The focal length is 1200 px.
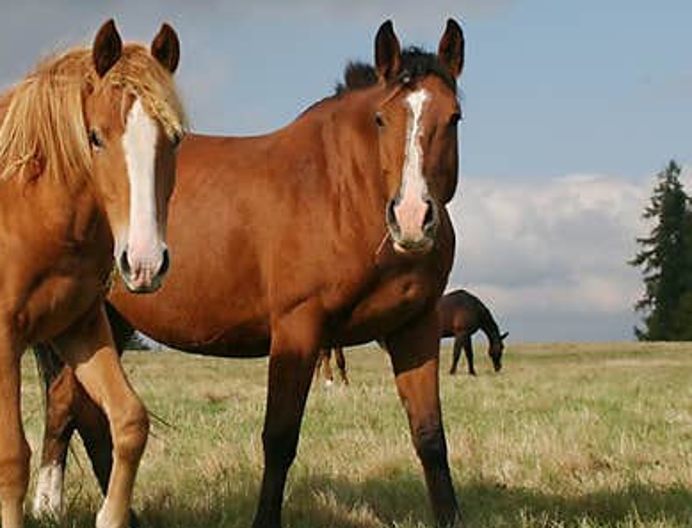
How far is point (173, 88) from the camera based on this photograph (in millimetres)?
5235

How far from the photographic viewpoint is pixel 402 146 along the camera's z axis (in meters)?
6.39

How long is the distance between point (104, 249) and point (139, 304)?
192 centimetres

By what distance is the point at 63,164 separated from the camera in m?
5.38

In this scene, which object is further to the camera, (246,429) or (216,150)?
(246,429)

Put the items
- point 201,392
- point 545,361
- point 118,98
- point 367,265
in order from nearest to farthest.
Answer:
point 118,98
point 367,265
point 201,392
point 545,361

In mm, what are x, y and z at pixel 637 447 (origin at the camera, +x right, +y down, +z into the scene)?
(2591, 1649, 11083)

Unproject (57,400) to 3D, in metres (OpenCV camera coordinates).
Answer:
(-1.94, 0.92, 7.90)

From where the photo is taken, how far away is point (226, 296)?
277 inches

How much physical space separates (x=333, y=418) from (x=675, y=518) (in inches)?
245

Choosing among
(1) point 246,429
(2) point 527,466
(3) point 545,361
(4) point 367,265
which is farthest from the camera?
(3) point 545,361

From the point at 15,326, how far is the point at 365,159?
7.45ft

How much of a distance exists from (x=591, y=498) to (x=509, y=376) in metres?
18.1

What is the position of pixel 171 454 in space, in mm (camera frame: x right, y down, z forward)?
(-1521, 1665, 10326)

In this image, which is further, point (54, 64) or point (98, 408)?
point (98, 408)

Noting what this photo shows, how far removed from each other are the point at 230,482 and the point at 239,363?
891 inches

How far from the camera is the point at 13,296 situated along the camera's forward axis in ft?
17.7

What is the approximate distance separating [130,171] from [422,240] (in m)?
1.64

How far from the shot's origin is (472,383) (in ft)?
69.9

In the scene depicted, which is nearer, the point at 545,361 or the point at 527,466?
the point at 527,466

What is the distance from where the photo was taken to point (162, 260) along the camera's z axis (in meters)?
4.80

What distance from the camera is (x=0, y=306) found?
17.7 feet

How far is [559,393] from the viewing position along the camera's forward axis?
17567 millimetres
